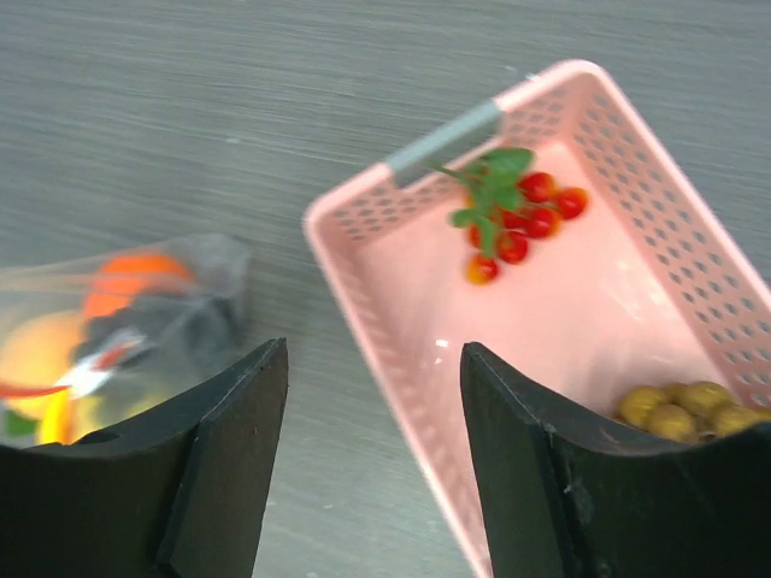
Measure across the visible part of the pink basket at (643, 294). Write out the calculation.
True size: about 20.8 cm
Edge pixels: (385, 396), (710, 213)
Size in pixels = sqrt((710 - 385)^2 + (396 - 213)^2) = 373 px
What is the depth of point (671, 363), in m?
0.324
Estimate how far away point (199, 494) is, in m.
0.079
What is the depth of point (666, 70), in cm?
36.5
